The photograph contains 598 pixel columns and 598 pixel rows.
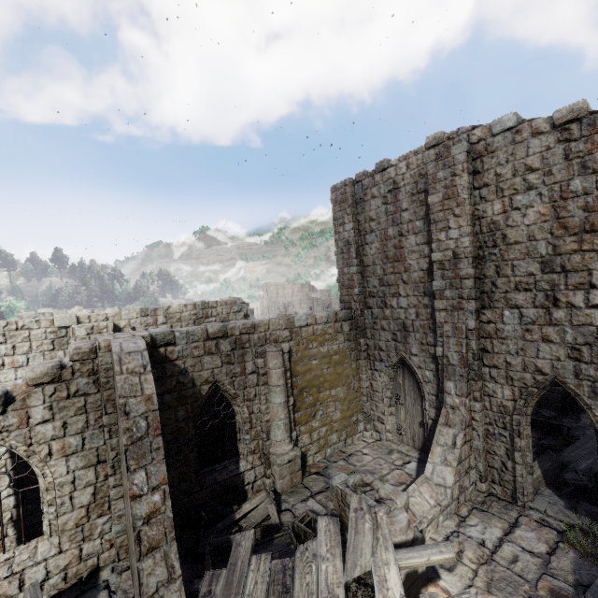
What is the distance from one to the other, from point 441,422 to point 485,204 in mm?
7181

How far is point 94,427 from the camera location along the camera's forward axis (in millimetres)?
7977

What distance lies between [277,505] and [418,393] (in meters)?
6.73

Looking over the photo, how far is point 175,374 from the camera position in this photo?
919cm

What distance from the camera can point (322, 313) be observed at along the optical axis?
1267 centimetres

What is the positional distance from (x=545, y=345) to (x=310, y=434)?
8.54m

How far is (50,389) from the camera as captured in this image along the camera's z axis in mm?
7465

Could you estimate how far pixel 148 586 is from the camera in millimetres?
5387

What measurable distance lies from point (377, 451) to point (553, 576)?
250 inches

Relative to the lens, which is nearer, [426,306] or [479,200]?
[479,200]

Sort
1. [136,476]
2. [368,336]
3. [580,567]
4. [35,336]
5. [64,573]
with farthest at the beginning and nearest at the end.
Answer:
[368,336] → [35,336] → [64,573] → [580,567] → [136,476]

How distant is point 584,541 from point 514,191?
9360mm

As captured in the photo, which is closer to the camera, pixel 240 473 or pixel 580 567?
pixel 580 567

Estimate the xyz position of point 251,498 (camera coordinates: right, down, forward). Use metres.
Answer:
(-1.50, 6.34, 9.51)

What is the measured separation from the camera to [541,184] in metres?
8.22

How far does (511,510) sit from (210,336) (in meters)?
10.6

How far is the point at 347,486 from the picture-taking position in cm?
740

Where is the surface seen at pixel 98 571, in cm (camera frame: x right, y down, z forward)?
(-526, 714, 784)

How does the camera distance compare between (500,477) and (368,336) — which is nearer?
(500,477)

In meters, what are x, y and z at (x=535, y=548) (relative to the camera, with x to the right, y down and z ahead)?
(6.04, 6.38, 7.63)

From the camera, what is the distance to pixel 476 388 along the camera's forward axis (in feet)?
31.7

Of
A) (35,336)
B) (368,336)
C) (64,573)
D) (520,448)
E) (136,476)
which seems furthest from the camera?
(368,336)

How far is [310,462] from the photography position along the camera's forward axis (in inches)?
476
